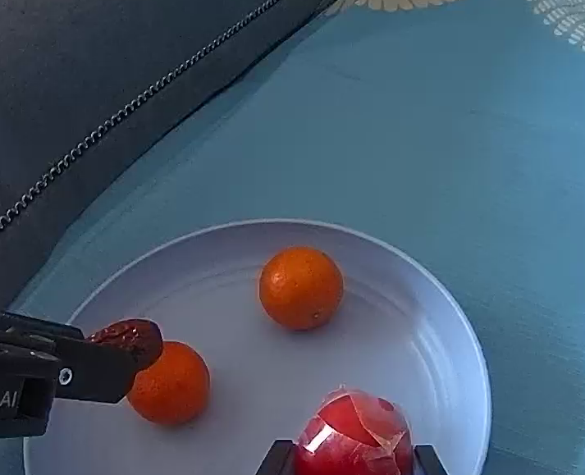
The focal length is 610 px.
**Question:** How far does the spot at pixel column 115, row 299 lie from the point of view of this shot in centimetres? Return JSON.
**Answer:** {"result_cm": 29.8}

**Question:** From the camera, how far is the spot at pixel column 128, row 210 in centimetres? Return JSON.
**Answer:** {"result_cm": 35.2}

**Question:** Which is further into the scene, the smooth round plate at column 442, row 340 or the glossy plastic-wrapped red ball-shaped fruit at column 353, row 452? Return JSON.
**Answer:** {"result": "smooth round plate"}

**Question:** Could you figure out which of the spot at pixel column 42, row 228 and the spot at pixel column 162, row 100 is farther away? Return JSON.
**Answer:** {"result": "spot at pixel column 162, row 100"}

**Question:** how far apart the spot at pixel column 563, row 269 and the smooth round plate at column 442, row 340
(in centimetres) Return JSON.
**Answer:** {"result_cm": 9.1}

